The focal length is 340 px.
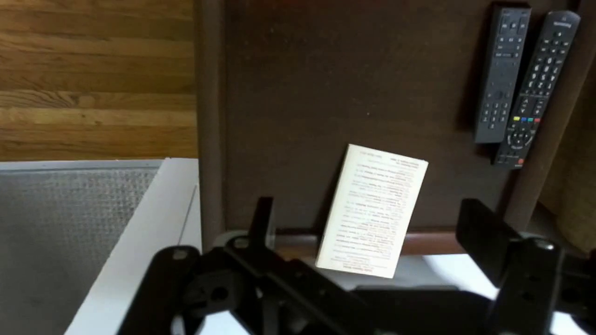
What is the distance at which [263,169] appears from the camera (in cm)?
47.2

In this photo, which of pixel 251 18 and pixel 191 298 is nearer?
pixel 191 298

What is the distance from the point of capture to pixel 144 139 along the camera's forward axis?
1106mm

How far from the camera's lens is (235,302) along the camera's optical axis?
0.380 feet

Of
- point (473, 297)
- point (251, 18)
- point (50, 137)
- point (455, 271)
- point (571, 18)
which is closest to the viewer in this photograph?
point (473, 297)

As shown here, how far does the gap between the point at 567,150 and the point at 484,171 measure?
281 millimetres

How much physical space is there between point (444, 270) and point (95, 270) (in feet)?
3.96

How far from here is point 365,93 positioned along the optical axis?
45.1 centimetres

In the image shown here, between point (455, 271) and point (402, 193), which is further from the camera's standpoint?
point (455, 271)

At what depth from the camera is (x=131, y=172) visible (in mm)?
1128

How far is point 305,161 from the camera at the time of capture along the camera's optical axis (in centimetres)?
47.7

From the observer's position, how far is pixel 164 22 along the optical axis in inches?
38.63

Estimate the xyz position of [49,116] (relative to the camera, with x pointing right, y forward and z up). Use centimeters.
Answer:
(-76.2, 103.9, 16.0)

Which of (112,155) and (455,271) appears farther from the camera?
(112,155)

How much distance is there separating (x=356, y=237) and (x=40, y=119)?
105.5 centimetres

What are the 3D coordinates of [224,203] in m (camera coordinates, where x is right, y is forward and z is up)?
(-0.106, 0.476, -0.047)

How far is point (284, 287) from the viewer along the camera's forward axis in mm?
87

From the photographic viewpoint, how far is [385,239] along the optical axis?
511mm

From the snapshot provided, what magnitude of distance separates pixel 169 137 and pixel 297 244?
2.515ft

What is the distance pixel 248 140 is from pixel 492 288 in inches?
21.37

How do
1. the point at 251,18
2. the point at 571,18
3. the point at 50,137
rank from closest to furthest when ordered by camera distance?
1. the point at 251,18
2. the point at 571,18
3. the point at 50,137

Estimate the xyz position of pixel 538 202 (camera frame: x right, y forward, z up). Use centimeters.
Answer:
(54.4, 78.0, -7.7)

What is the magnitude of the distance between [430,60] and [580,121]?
402 millimetres
